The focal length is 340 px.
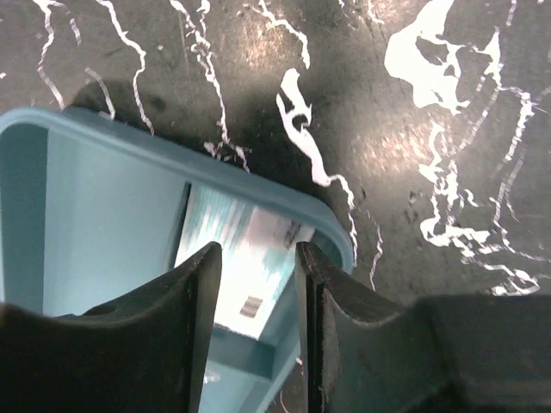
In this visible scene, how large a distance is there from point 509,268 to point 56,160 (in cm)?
23.0

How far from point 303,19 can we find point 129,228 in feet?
0.43

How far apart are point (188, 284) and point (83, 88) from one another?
110 millimetres

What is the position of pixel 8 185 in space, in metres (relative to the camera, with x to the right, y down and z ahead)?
(-0.117, -0.011, 0.147)

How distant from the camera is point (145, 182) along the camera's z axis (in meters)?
0.16

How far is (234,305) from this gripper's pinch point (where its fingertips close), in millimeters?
54

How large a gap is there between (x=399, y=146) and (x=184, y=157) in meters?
0.09

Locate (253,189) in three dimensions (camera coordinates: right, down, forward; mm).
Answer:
(-9, -8, 132)

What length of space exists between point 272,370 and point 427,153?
0.14 meters

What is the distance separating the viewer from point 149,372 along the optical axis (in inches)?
2.37

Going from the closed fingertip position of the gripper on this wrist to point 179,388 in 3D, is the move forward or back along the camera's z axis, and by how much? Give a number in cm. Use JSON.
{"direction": "back", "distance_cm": 7.1}

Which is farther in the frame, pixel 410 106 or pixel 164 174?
pixel 164 174

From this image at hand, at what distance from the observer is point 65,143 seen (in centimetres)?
15.9

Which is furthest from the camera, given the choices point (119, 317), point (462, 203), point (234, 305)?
point (234, 305)

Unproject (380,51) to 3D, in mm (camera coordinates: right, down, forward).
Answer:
(40, -60, 128)

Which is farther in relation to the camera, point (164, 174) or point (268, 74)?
point (164, 174)

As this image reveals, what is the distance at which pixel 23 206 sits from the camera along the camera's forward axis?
0.531 ft

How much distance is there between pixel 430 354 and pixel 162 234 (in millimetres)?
161

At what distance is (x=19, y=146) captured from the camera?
14.3cm

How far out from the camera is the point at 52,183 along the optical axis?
6.71 inches

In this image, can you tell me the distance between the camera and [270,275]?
174 millimetres

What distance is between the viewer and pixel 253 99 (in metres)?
0.14

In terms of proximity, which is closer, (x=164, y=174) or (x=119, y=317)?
(x=119, y=317)

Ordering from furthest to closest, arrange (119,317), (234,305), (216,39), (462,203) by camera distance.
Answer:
(234,305) → (462,203) → (216,39) → (119,317)

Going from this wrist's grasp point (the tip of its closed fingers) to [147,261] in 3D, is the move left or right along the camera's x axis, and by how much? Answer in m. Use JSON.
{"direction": "left", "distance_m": 0.063}

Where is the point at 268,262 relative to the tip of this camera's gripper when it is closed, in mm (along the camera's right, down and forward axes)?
(4, 10, 20)

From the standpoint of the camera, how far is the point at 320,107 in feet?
0.46
